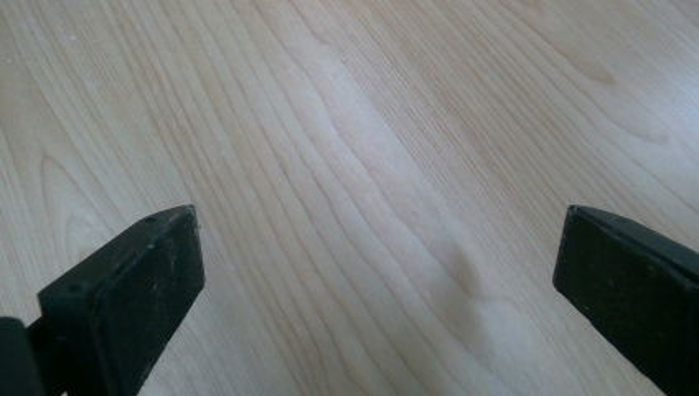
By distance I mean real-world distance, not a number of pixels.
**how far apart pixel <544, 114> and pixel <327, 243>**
10.6 cm

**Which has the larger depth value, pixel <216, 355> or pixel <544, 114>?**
pixel <544, 114>

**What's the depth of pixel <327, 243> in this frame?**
14.0 cm

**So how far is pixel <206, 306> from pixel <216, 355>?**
1.8 cm

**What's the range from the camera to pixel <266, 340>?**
13.2 cm

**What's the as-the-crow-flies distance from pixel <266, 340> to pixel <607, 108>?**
16.8 cm

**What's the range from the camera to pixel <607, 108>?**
15.1 cm

